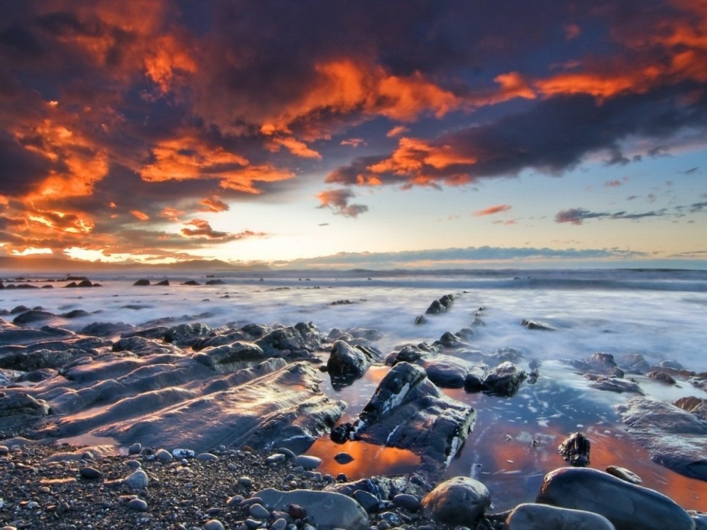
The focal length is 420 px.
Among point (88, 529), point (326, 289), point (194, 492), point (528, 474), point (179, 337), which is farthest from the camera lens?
point (326, 289)

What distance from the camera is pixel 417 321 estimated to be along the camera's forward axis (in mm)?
12039

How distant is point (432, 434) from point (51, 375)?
240 inches

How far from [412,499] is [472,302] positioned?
15956 mm

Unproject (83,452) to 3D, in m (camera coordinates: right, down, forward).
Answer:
(-2.47, 1.72, 3.82)

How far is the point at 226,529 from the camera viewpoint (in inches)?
105

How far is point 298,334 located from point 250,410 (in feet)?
14.1

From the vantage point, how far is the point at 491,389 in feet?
19.7

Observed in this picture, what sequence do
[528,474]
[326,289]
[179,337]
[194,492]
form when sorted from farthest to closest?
[326,289], [179,337], [528,474], [194,492]

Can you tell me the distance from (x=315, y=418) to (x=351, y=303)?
12.1 metres

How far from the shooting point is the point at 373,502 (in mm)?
3094

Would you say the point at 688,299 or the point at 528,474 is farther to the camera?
the point at 688,299

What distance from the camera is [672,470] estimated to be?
3834mm

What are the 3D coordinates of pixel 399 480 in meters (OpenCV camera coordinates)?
(0.38, 1.79, 3.47)

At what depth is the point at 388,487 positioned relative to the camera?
331cm

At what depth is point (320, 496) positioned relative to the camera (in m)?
2.92

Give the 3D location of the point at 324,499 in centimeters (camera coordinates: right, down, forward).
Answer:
(-20, 162, 289)

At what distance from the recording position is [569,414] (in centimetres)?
517

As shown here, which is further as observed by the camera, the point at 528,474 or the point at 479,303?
the point at 479,303

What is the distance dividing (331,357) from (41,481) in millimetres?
4562

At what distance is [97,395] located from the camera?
5.43 meters

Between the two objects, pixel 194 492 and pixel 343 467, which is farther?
pixel 343 467

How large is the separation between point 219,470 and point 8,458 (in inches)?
71.2
